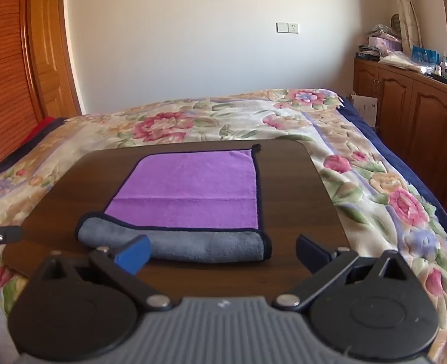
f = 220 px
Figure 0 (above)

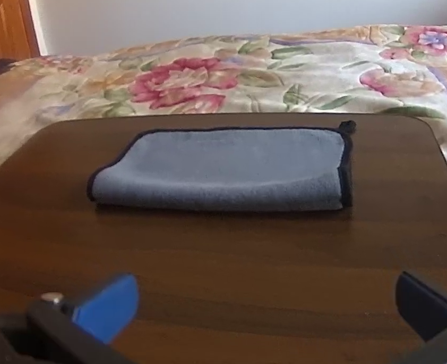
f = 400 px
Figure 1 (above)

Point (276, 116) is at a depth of 1.9 ft.
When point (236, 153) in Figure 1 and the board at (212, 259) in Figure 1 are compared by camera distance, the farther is point (236, 153) in Figure 1.
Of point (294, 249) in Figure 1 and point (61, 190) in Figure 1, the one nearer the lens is point (294, 249) in Figure 1.
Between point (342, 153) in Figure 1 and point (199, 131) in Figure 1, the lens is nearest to point (342, 153) in Figure 1.
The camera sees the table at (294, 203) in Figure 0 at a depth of 1.2 ft.
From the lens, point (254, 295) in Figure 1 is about 1.0 ft away.
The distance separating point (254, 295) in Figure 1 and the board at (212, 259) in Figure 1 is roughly 0.2 ft.
